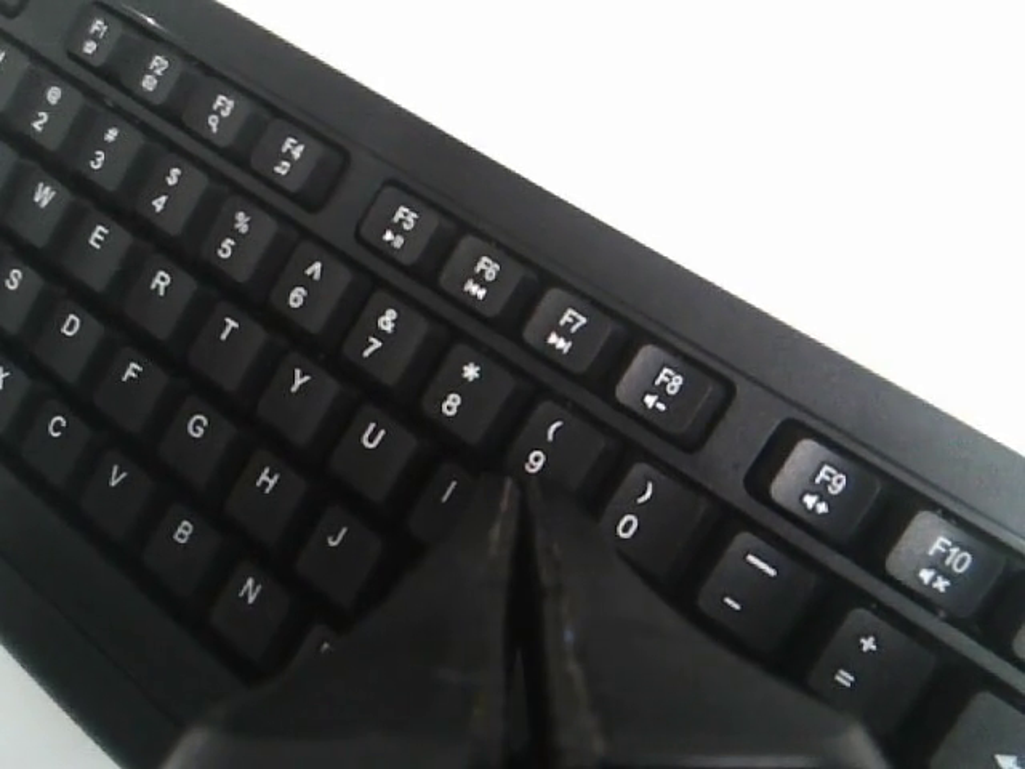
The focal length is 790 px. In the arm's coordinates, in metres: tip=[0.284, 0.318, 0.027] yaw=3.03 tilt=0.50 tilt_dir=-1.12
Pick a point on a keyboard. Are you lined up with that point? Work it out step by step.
Keyboard: pixel (194, 321)
Where the gripper would land: (545, 554)
Gap right in the image ~ -0.074 m
Gap up in the image ~ 0.042 m
Image right, in the arm's axes = (cos(yaw), sin(yaw)) = (cos(3.03), sin(3.03)) = (-0.994, 0.111)
Image up, in the arm's axes = (-sin(yaw), cos(yaw)) = (-0.111, -0.994)
Move = gap right * image right + gap up * image up = -0.074 * (-0.994, 0.111) + 0.042 * (-0.111, -0.994) = (0.069, -0.050) m
Goal = tip + move = (0.284, 0.318) + (0.069, -0.050) = (0.353, 0.268) m
Distance to move = sqrt(0.069**2 + (-0.050)**2) = 0.085 m
Lined up (within 0.02 m)? 0.085 >= 0.02, so no
